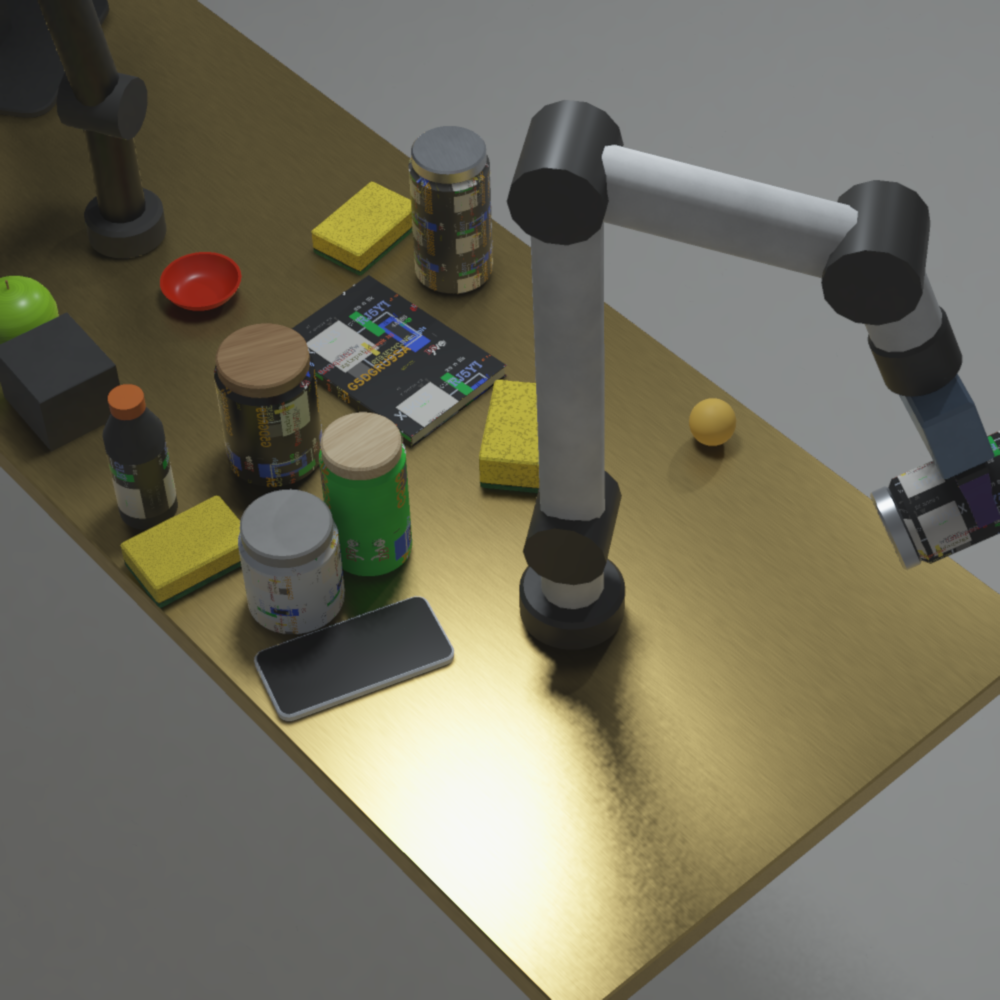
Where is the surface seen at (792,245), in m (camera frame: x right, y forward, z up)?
(0.199, 1.490, 0.173)

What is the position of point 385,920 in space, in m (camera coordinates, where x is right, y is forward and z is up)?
(-0.143, 2.729, -0.525)

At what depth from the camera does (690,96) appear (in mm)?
3822

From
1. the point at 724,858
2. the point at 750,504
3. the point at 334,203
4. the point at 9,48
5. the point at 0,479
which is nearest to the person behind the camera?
the point at 724,858

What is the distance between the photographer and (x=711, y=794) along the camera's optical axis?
68.44 inches

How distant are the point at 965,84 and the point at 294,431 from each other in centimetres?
225.5

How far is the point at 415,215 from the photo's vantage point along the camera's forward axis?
2079mm

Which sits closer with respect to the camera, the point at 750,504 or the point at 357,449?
the point at 357,449

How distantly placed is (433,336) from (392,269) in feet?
0.40

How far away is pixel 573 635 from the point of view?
1.82 metres

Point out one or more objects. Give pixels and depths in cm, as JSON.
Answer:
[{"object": "bowl", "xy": [200, 280], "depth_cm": 214.9}, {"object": "jar", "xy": [933, 512], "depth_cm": 163.2}]

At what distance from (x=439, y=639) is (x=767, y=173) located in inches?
79.57

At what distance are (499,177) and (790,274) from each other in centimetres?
53.1

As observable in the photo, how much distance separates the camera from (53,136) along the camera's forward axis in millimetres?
2310

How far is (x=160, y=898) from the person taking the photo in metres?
2.76

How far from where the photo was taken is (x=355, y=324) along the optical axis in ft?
6.85

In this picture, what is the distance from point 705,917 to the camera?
5.463ft

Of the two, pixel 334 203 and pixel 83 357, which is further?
pixel 334 203
